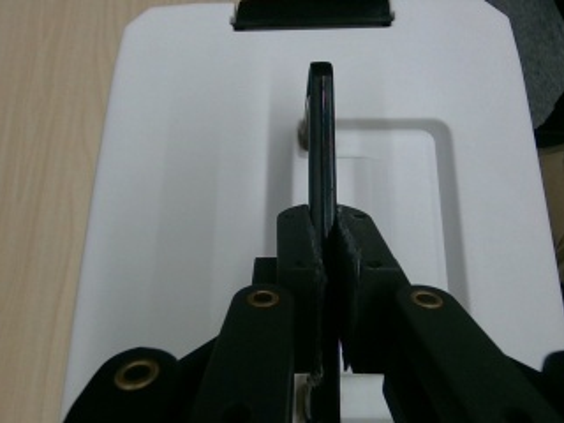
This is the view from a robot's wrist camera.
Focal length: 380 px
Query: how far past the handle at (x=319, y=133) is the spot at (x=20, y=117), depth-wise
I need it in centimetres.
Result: 26.7
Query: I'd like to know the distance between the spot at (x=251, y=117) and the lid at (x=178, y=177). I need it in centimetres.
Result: 5.2
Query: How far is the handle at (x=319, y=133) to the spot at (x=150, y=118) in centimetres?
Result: 13.4
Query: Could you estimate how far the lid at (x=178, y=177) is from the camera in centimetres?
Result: 20.6
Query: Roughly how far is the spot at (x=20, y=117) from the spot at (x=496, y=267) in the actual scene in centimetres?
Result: 43.4
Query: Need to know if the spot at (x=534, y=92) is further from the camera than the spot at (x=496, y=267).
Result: Yes.
